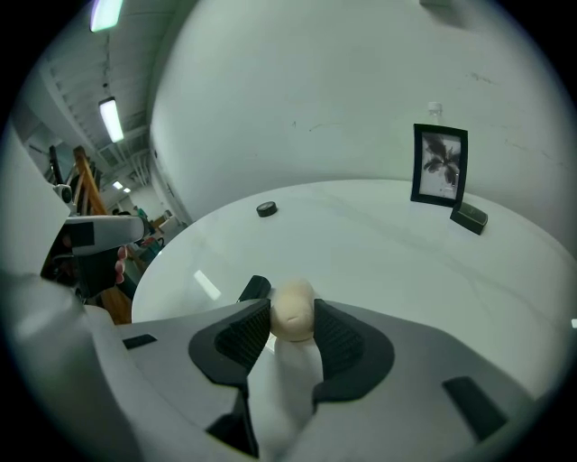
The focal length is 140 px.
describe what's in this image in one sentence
A wrist-camera view of a gripper with black fingertips and a pale rounded object between them, over a white table with a framed palm tree picture and a few small dark objects, in a room with ceiling lights.
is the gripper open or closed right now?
Partly open, around a pale object
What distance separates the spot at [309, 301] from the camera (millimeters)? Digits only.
112
